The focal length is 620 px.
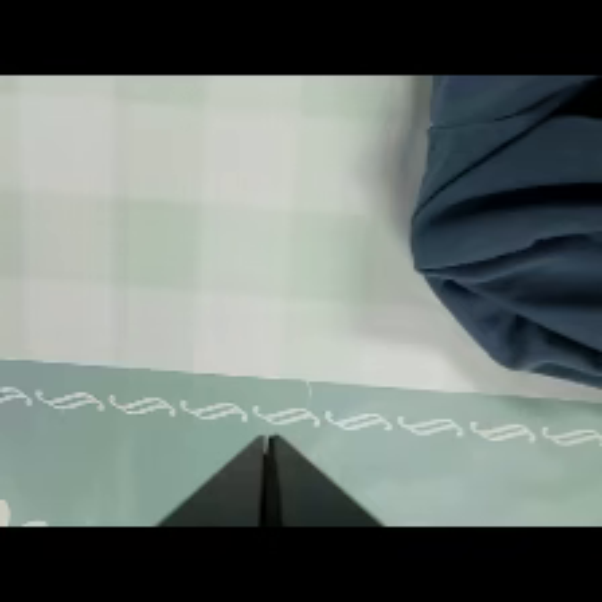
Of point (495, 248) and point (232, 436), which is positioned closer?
point (495, 248)

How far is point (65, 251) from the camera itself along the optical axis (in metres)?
0.302

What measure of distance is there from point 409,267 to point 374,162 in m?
0.053

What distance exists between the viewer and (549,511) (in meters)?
0.338

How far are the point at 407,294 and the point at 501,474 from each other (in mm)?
114

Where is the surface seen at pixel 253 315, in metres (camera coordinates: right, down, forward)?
(-0.004, -0.009, 0.309)

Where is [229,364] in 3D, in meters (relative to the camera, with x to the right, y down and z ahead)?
(-0.016, 0.015, 0.317)

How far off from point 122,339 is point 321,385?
0.344 ft

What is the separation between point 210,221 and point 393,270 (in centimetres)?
9.2

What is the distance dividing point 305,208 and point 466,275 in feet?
0.276

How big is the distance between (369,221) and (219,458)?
14.6cm

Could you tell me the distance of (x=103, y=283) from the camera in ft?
1.003

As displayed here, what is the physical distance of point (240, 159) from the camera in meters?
0.288

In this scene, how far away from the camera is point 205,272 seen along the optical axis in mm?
304

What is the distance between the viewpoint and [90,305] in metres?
0.309

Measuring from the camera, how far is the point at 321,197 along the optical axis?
29.3cm

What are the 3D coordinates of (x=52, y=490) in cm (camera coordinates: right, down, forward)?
(-11.4, 8.5, 33.6)

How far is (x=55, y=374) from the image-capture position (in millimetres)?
319

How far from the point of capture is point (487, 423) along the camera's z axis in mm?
324

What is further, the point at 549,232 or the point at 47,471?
the point at 47,471
